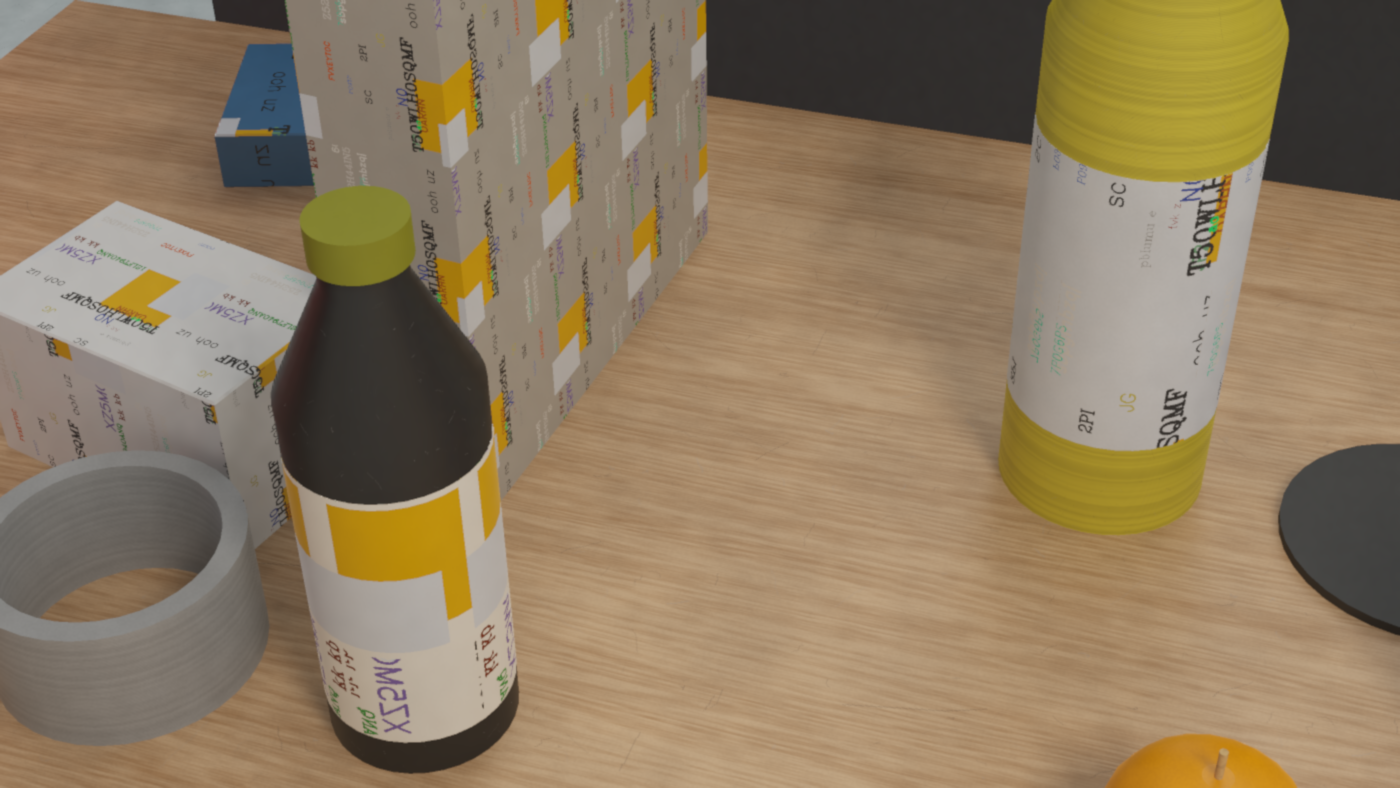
Between the bottle near [394, 497] and the box near [151, 351], the more distant from the lens is the box.
Comparing how far the point at [192, 238] and the point at [124, 35] are from the camera, the farther is the point at [124, 35].
The point at [691, 43] lies at roughly 31.1 inches from the camera.
From where the picture was taken, the point at [272, 541] is about 27.8 inches away.
The point at [365, 106] appears at a camera distance of 24.5 inches.
